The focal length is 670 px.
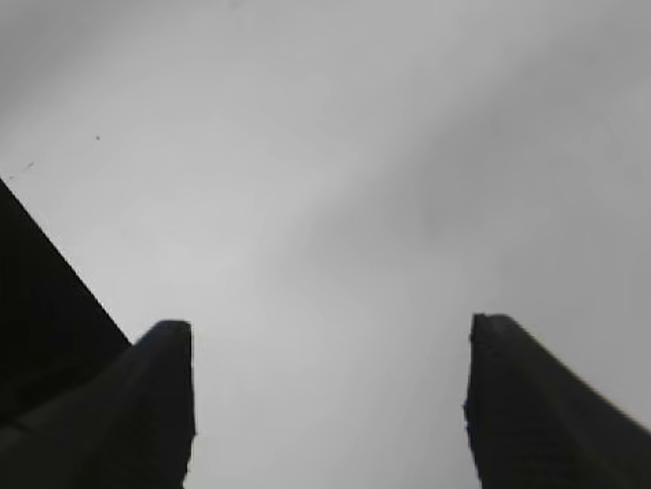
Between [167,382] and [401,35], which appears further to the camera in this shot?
[401,35]

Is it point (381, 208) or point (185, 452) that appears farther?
point (381, 208)

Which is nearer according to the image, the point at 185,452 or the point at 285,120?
the point at 185,452

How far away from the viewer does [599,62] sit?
0.360 meters

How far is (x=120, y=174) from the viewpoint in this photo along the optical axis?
368 mm

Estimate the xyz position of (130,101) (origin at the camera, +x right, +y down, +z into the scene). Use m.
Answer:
(-0.105, -0.077, 0.367)

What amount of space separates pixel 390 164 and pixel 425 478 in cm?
17.1

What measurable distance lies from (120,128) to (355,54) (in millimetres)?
133

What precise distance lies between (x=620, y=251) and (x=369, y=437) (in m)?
0.169

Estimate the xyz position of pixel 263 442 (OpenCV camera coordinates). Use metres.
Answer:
(-0.033, 0.107, 0.370)

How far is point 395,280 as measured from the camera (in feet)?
1.201

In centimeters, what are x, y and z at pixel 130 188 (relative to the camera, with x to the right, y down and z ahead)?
(-10.6, -3.1, 36.8)

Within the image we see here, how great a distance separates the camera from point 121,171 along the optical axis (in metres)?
0.367

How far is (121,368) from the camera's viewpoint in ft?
0.326

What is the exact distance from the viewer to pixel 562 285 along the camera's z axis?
0.365m

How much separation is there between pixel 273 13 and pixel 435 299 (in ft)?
0.585

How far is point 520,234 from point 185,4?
0.220m

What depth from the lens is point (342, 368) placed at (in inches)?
14.50

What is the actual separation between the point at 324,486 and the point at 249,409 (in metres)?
0.058

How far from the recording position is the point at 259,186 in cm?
36.6

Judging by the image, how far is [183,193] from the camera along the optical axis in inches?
14.44
